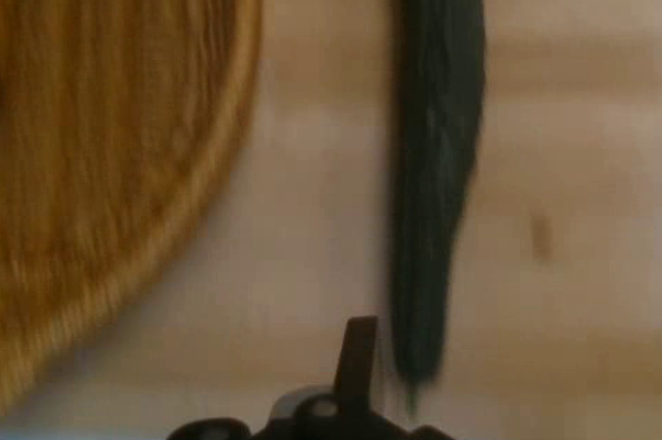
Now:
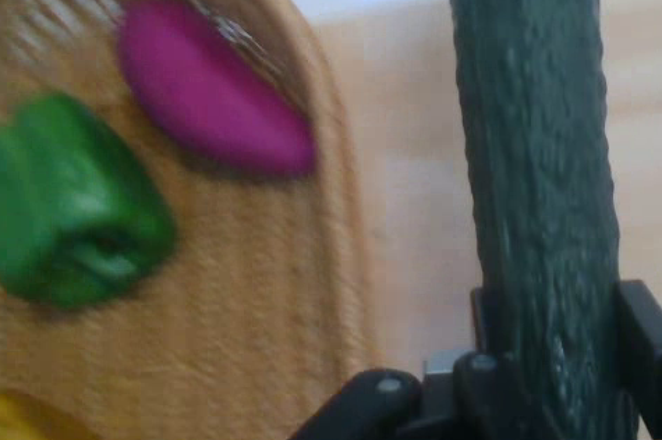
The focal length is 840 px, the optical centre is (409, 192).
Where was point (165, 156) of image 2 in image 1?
out of view
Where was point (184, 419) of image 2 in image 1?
[66, 23]
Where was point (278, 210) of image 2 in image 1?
out of view
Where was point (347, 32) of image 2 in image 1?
out of view
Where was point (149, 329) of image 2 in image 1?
out of view
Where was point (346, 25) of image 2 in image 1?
out of view
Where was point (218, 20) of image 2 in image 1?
out of view
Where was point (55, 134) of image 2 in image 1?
out of view
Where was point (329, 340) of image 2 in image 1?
out of view
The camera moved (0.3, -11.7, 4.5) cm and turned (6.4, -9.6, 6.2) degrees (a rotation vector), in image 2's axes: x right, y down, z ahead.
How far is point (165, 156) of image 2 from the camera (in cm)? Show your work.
Match in image 1: out of view, so can't triangulate
Estimated depth ≈ 40.2 cm
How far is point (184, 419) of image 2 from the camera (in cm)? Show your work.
Match in image 1: (66, 23)
Lens distortion: small
Without the rotation = (66, 23) rotated by (-6.4, 9.6, -6.2) degrees = (214, 153)
Shift in y = 153 - 419 = -266 px
Pixels from centre = 153 - 192 = -39 px
Depth = (focal length * move down - pixels from centre * move ahead) / shift = (840 * (-11.7) - (-39) * 4.5) / (-266) = (-9828 - (-175.5)) / (-266) = -9652.5 / (-266) = 36.3 cm
